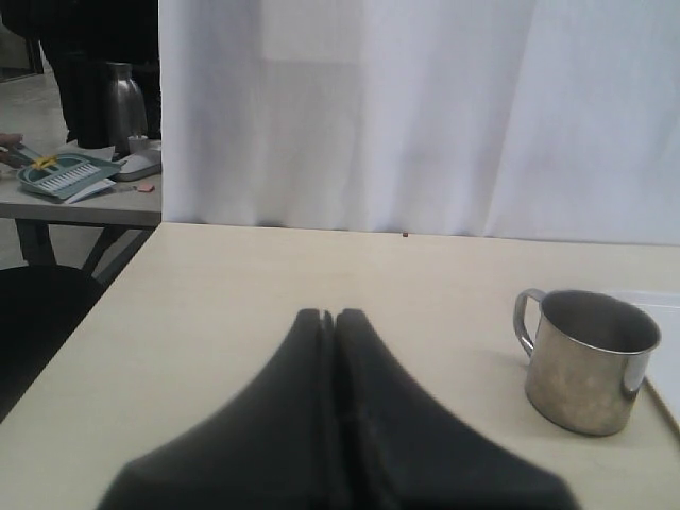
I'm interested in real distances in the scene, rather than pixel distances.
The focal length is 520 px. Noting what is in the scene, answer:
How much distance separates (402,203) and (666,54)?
1.118ft

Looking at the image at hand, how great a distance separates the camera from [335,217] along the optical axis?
70.2 centimetres

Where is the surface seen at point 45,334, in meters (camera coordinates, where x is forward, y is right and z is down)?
(0.517, -0.287, 0.101)

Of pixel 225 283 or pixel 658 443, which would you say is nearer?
pixel 658 443

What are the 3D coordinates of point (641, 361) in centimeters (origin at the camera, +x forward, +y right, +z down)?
(36.5, 20.9, 9.0)

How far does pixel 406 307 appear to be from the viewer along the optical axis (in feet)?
1.779

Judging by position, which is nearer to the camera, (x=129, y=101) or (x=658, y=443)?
(x=658, y=443)

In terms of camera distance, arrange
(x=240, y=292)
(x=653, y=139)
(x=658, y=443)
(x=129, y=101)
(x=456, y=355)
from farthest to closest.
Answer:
(x=129, y=101), (x=653, y=139), (x=240, y=292), (x=456, y=355), (x=658, y=443)

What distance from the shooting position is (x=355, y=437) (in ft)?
0.219

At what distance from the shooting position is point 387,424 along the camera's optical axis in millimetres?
70

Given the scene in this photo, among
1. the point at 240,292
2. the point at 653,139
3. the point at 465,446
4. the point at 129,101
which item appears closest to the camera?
the point at 465,446

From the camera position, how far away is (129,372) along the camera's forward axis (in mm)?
438

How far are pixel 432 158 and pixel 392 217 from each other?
0.095 meters

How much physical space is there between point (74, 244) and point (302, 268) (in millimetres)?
643

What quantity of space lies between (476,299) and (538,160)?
0.210m

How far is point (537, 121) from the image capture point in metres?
0.631

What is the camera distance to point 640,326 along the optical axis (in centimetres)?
38.6

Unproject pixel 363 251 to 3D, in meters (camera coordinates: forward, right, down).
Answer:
(0.658, 0.032, 0.025)

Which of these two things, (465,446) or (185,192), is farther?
(185,192)

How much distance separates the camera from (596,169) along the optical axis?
25.82 inches

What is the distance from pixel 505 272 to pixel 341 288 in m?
0.199

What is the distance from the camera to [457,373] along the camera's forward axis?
45.1 cm

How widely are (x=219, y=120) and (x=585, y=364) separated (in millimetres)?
483
